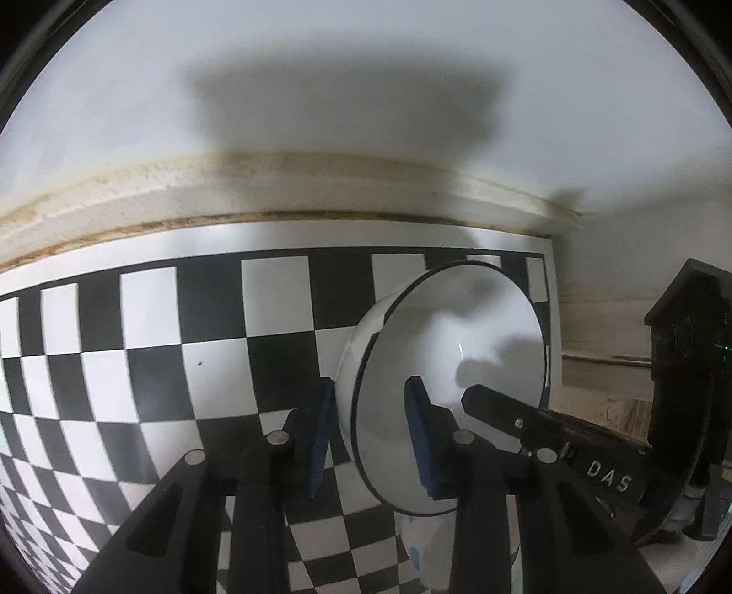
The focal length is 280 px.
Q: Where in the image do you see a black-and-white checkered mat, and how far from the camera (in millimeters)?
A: (x=137, y=347), 121 mm
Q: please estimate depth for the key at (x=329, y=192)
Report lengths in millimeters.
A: No key in view
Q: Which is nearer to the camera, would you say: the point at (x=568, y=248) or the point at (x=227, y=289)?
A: The point at (x=227, y=289)
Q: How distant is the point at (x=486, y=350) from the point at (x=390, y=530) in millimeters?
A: 164 mm
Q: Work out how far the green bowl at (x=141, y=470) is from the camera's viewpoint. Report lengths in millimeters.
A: Not found
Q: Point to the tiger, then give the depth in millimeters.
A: Not visible
